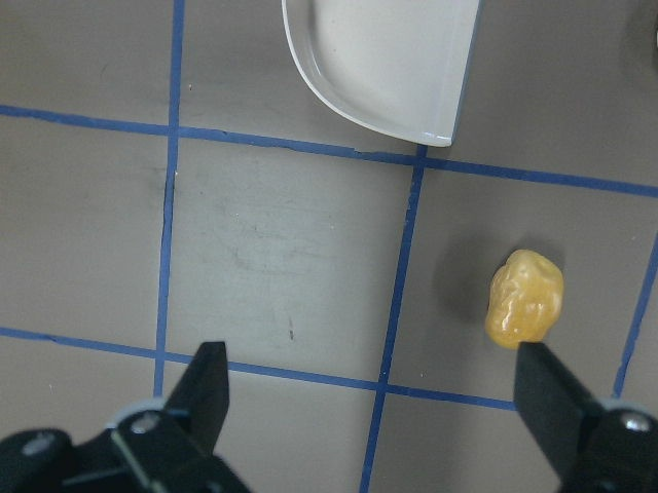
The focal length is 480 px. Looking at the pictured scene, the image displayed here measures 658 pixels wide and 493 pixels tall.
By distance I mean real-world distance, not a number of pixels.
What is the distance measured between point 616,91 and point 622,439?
17.13 inches

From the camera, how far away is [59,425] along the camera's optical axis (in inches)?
19.79

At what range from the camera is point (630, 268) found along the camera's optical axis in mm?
460

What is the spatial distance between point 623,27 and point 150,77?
1.431 ft

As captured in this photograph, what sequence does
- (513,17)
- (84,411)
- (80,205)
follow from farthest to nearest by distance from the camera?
1. (84,411)
2. (80,205)
3. (513,17)

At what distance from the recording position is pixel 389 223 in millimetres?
462

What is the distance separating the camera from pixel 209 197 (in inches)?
18.17

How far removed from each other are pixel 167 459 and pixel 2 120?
1.624 feet

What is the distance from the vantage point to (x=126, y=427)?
97 millimetres

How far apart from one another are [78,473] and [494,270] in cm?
42.4

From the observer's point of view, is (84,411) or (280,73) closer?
(280,73)

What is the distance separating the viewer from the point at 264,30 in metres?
0.441

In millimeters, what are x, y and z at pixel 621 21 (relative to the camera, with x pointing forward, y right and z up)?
(426, 260, 202)

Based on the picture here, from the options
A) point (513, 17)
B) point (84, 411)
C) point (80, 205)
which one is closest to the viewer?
point (513, 17)

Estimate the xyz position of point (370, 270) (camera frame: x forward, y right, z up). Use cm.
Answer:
(46.9, 3.7, -2.5)

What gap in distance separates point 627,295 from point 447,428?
22.1cm

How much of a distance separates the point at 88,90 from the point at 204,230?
16.9 cm

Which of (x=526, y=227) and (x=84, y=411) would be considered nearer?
(x=526, y=227)

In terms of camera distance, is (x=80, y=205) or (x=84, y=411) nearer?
(x=80, y=205)

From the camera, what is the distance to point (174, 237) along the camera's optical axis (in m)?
0.468

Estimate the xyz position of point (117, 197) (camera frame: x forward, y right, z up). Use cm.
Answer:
(46.2, -21.0, 4.6)

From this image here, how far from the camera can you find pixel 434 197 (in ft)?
1.496

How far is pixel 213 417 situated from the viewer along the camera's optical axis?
0.124 m
